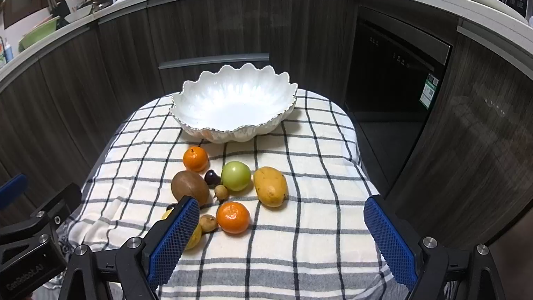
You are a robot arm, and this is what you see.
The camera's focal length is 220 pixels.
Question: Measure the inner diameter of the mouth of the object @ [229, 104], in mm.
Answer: 272

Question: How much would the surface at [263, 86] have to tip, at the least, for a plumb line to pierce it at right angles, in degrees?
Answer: 46

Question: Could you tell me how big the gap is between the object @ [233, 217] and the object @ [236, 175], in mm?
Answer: 37

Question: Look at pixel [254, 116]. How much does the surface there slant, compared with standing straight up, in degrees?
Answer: 88

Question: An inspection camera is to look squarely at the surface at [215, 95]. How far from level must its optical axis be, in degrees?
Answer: 52

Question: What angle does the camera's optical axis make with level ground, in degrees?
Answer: 43

